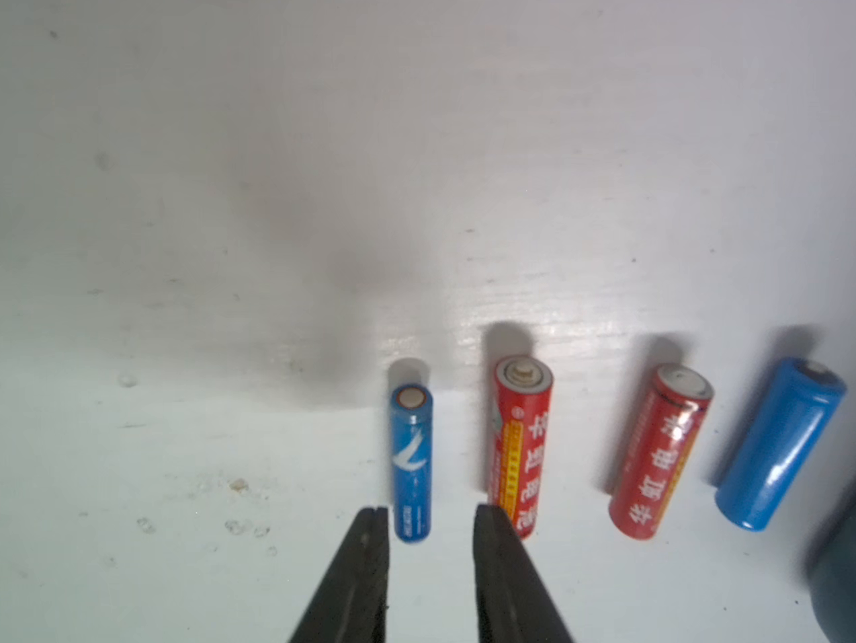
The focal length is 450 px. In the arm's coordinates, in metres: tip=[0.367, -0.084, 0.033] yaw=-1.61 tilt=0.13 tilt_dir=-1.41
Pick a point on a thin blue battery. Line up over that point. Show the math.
Thin blue battery: at (410, 463)
Spot straight below the gripper: (429, 469)
Offset right in the image ≈ -0.004 m
Offset up in the image ≈ 0.002 m
Image right, in the arm's axes = (cos(yaw), sin(yaw)) = (cos(-1.61), sin(-1.61)) = (-0.039, -0.999)
Image up, in the arm's axes = (-sin(yaw), cos(yaw)) = (0.999, -0.039)
Move = offset right * image right + offset up * image up = -0.004 * (-0.039, -0.999) + 0.002 * (0.999, -0.039) = (0.002, 0.004) m
Goal = tip + move = (0.367, -0.084) + (0.002, 0.004) = (0.369, -0.080) m
Distance to move = sqrt(0.002^2 + 0.004^2) = 0.004 m
Lined up already (within 0.02 m)? 0.004 < 0.02, so yes
